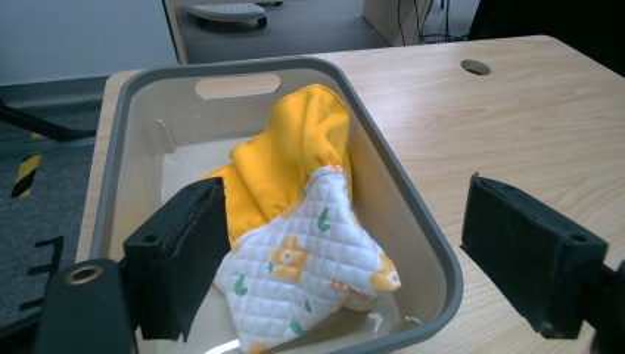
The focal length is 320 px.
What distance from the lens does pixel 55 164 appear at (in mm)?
1083

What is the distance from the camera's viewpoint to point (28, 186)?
3.340 ft

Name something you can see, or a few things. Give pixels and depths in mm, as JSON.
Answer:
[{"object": "bundled cloth", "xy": [295, 221], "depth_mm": 227}]

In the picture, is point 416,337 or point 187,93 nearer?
point 416,337

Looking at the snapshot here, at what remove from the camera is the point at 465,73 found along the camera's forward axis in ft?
1.654

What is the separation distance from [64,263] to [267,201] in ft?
3.004

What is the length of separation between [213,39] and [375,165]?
1.642 metres

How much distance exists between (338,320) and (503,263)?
178 mm

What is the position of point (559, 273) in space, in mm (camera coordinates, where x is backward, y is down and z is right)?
(-65, 20, 51)

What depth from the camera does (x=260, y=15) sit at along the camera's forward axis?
1.737 meters

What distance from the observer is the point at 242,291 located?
22.1cm

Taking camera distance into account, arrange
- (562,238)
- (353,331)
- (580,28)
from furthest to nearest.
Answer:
(580,28) → (353,331) → (562,238)

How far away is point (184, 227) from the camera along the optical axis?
0.237 feet

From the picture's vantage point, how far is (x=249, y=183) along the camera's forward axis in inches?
9.99

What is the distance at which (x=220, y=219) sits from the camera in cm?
9.2

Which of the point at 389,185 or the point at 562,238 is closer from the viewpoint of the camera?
the point at 562,238

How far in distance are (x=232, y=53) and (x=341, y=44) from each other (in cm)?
57.2

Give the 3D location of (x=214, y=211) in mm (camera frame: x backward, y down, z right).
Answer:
(-88, 9, -27)
